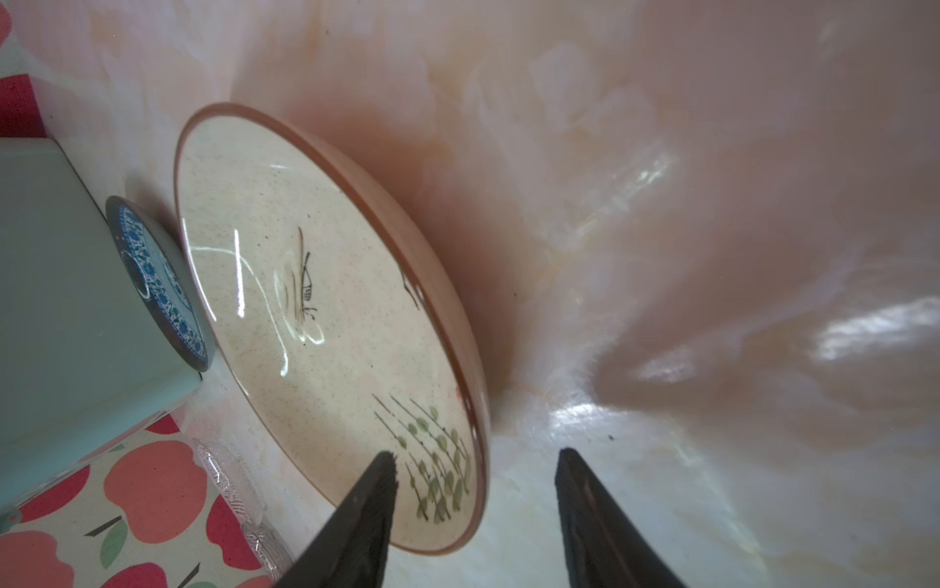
Operator: alignment move for the cream brush-marked plate at (338,319), in cm? Number only. Count right and up as positive.
Robot: -6.5, 0.0
Operator: Depth estimate for the cream brush-marked plate at (338,319), please. (in cm) Number only.
Robot: 15.8
